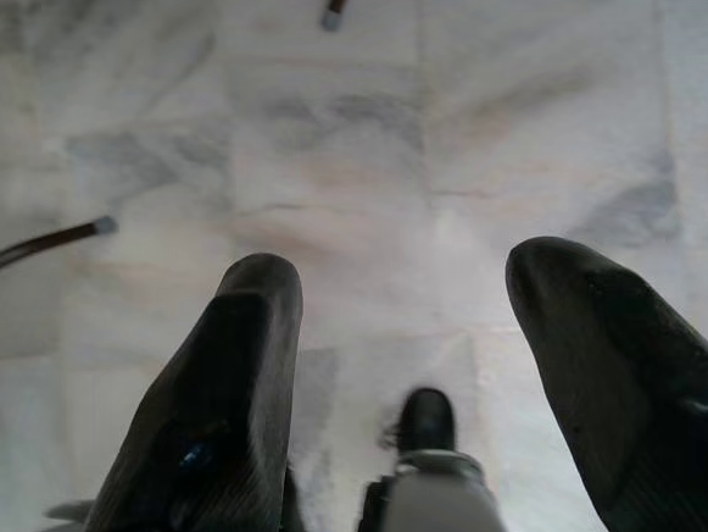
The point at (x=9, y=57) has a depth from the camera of 862 mm.
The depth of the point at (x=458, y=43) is 710 mm.
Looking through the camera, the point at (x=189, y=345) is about 68 mm away.
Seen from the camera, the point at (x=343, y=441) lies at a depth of 649 mm.
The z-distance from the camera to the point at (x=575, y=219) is 657 mm.
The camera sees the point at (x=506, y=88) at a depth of 692 mm.
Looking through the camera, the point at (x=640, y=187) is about 654 mm away.
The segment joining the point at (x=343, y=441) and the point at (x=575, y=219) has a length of 426 mm.
